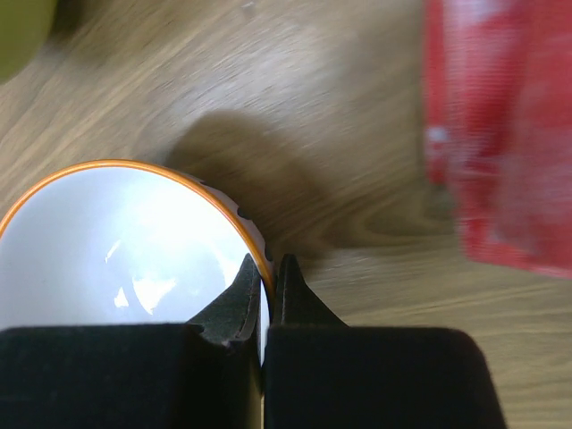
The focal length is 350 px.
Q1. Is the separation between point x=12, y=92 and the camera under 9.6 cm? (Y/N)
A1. N

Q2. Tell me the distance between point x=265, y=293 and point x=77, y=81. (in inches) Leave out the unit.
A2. 5.5

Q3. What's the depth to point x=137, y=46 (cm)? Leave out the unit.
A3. 14.4

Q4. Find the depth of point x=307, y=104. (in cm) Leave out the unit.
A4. 13.2

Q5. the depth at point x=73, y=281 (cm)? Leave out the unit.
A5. 15.9

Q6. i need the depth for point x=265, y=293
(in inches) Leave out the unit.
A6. 3.9

